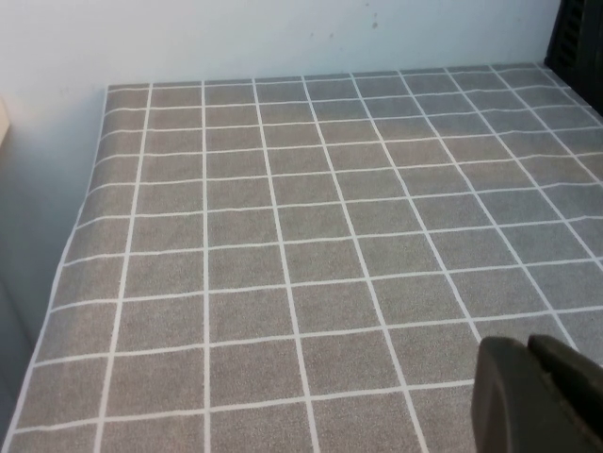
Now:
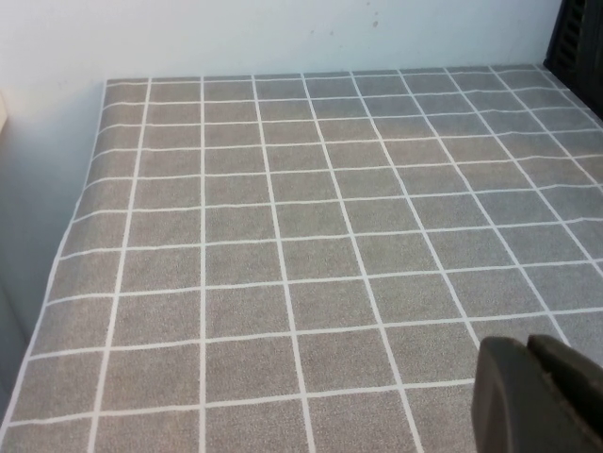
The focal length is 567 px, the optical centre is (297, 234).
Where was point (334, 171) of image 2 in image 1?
[336, 173]
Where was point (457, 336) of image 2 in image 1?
[461, 336]
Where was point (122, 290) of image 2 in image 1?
[126, 295]
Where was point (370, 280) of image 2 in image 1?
[373, 282]
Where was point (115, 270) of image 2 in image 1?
[118, 276]
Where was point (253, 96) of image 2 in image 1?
[254, 100]
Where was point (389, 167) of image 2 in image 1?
[391, 168]
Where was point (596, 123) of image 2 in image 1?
[598, 120]
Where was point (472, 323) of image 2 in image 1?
[476, 323]
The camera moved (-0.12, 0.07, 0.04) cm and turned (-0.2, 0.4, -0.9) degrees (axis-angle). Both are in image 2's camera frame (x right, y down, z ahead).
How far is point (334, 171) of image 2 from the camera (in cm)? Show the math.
In image 1: (336, 173)
Lens distortion: small
With the camera's turn undone = (336, 173) rotated by (0.2, -0.4, 0.9) degrees = (333, 172)
Parallax in x = 333 - 334 = -1 px, too small to triangulate
Depth ~ 43.1 cm
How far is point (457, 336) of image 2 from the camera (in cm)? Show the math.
In image 1: (461, 336)
Lens distortion: small
With the camera's turn undone = (461, 336) rotated by (0.2, -0.4, 0.9) degrees = (455, 336)
Parallax in x = 455 - 457 = -2 px, too small to triangulate
Depth ~ 31.3 cm
